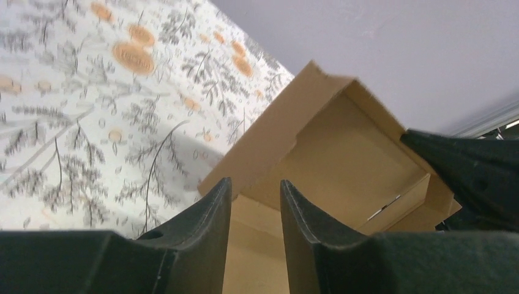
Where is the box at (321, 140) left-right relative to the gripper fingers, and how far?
Right: 53mm
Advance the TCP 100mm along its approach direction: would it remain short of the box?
Nope
